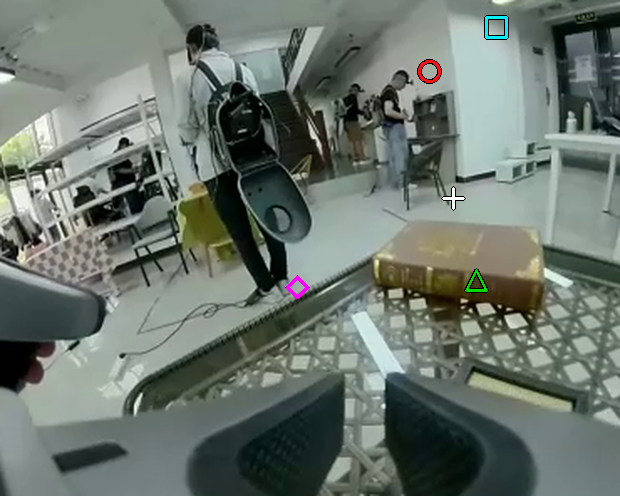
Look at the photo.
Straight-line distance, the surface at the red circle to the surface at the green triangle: 14 feet.
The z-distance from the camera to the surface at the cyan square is 8 feet.
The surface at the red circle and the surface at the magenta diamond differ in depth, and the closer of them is the surface at the magenta diamond.
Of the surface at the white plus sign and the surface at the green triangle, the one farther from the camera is the surface at the white plus sign.
